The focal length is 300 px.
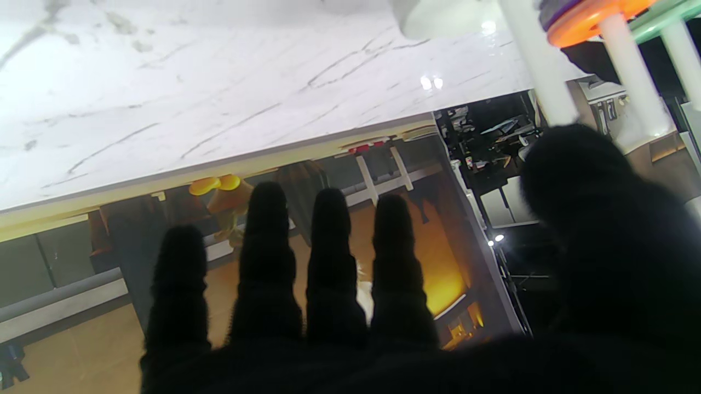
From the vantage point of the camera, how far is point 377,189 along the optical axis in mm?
768

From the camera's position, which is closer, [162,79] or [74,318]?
[162,79]

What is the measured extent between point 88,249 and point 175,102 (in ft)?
1.373

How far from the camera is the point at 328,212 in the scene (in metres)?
0.119

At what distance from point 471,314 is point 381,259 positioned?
0.877 metres

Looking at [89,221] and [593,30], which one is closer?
[593,30]

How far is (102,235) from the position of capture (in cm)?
47.6

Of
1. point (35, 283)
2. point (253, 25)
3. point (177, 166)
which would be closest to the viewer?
point (253, 25)

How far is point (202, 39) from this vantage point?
150 millimetres

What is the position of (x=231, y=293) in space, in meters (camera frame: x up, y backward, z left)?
(-0.178, -0.558, 0.202)

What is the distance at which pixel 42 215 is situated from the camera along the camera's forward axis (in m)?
0.418

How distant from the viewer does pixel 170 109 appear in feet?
0.665

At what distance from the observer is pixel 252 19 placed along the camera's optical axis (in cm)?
14.9

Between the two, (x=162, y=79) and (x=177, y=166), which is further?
(x=177, y=166)

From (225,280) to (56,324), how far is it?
240mm

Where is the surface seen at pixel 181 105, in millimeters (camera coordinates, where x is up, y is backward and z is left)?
(62, -203, 107)

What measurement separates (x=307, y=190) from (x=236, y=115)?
0.417 m

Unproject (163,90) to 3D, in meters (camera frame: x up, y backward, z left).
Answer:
(0.065, -0.178, 0.105)

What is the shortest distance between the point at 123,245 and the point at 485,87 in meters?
0.619

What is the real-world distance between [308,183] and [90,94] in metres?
0.507

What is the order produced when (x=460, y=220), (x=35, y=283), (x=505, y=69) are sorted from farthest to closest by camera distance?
(x=460, y=220)
(x=35, y=283)
(x=505, y=69)

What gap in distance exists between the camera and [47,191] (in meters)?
0.259

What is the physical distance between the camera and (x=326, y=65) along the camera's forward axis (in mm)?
217
